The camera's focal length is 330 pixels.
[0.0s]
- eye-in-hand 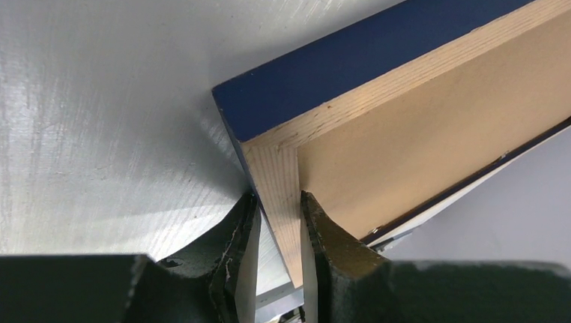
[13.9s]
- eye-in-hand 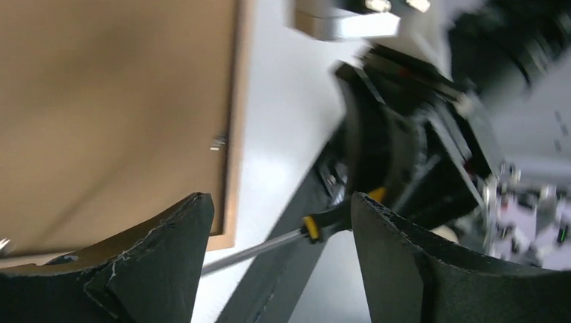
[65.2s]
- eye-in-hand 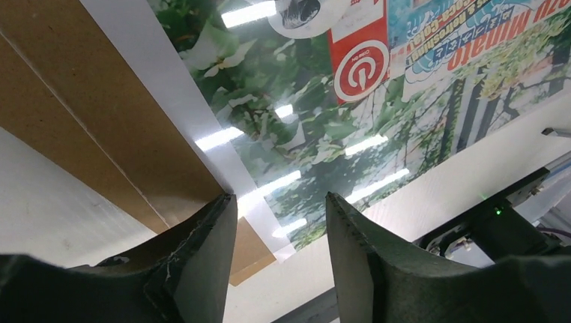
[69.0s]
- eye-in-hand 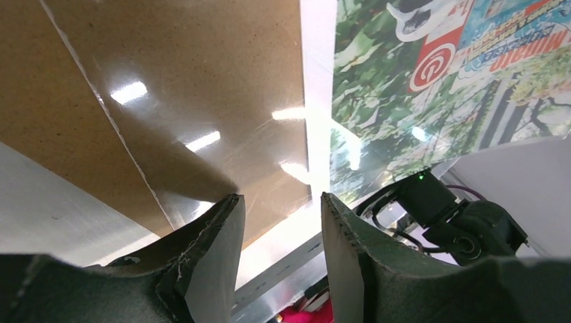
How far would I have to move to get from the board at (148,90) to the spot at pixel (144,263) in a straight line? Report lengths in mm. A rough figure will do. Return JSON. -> {"value_mm": 42}
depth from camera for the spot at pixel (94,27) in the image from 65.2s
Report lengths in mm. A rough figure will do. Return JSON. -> {"value_mm": 83}
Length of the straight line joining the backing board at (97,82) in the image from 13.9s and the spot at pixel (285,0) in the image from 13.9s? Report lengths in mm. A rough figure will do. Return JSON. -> {"value_mm": 300}
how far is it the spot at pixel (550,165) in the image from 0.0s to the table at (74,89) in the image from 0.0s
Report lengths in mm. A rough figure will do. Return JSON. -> {"value_mm": 881}
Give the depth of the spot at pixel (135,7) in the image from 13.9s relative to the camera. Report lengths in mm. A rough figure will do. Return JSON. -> {"value_mm": 271}
